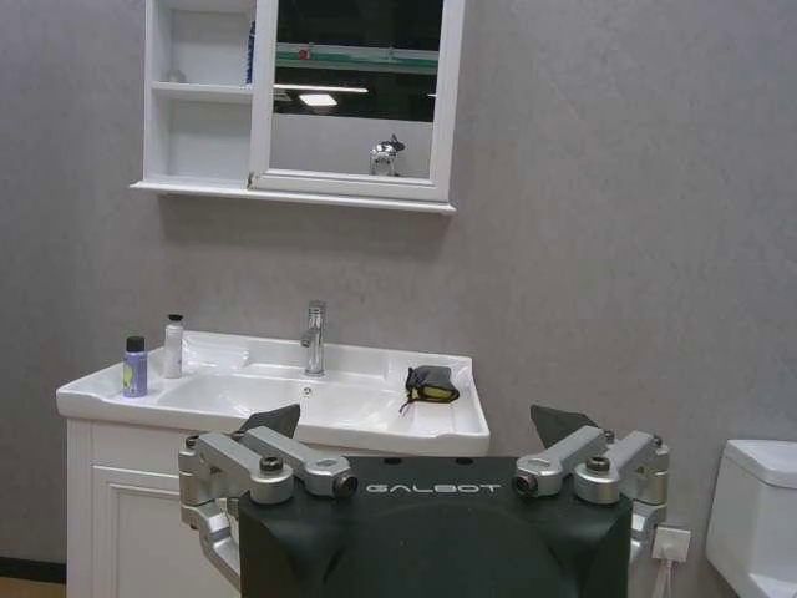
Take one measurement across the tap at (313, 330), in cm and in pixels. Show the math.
Real size ≈ 19.7 cm
Opposite edges: (312, 375), (314, 300)
Size in the image = √((314 - 312)² + (375 - 300)²) = 75 px
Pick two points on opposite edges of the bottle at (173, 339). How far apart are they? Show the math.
Real size ≈ 14.9 cm
Opposite edges: (171, 378), (175, 315)
Size in the image = √((175 - 171)² + (378 - 315)²) = 63 px
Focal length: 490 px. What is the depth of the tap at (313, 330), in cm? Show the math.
Distance = focal length · real size / size in the image = 490 · 19.7 / 75 = 128.7 cm
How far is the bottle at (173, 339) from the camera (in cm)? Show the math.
Distance = focal length · real size / size in the image = 490 · 14.9 / 63 = 115.9 cm
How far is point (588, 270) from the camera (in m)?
1.248
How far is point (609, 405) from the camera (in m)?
1.290
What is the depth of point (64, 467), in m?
1.384
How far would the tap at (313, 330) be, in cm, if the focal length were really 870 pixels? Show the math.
Distance = focal length · real size / size in the image = 870 · 19.7 / 75 = 228.5 cm
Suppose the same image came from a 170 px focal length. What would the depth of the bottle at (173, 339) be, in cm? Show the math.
Distance = focal length · real size / size in the image = 170 · 14.9 / 63 = 40.2 cm
